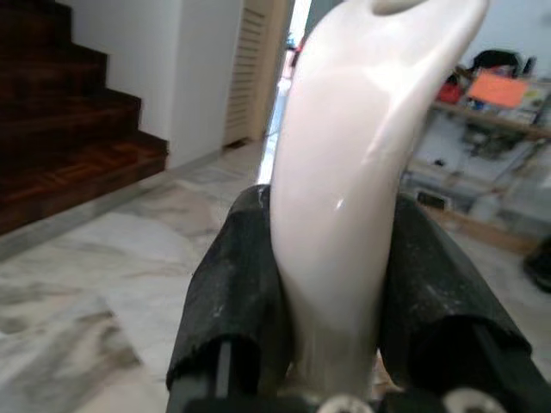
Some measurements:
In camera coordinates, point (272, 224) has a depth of 6.1 cm.
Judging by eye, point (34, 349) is 87.5 cm from the camera.
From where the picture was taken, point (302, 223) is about 5.7 cm away.
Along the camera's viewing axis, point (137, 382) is 85.9 cm out.
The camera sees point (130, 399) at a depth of 82.6 cm.
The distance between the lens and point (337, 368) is 6.5 cm.
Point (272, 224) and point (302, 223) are 0.7 cm apart.
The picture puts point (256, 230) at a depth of 6.6 cm.
